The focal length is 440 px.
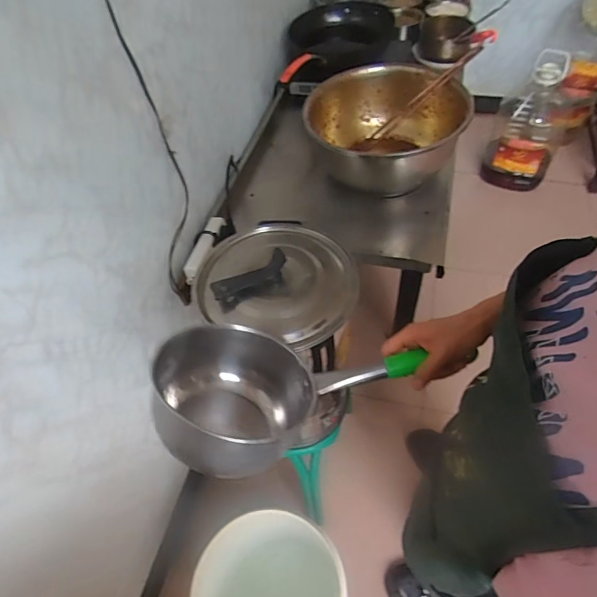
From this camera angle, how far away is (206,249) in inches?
38.09

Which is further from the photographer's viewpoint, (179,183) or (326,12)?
(326,12)

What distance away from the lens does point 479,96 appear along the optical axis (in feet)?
6.688

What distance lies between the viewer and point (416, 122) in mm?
1110

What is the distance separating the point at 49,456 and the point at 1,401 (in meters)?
0.148

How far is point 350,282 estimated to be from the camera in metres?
0.675

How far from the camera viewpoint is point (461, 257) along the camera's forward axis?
5.915 feet

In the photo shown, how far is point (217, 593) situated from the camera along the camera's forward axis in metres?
0.892

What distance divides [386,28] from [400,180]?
0.711 m

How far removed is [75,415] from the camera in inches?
28.72

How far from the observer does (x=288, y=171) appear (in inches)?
46.42

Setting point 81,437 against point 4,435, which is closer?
point 4,435

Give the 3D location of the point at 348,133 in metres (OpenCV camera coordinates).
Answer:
(0.137, -0.449, 1.202)

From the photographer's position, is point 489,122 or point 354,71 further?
point 489,122

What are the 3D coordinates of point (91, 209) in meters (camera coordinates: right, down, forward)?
(-0.316, -0.136, 0.675)

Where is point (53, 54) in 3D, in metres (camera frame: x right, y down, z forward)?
(-0.310, -0.310, 0.560)

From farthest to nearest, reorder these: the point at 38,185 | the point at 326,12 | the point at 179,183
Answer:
the point at 326,12, the point at 179,183, the point at 38,185

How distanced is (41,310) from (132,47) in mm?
440

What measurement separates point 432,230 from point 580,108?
1372 mm

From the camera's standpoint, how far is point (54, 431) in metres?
0.683

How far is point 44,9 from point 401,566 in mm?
1315

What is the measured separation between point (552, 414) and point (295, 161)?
3.461ft

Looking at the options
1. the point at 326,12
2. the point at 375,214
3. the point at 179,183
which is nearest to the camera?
the point at 179,183
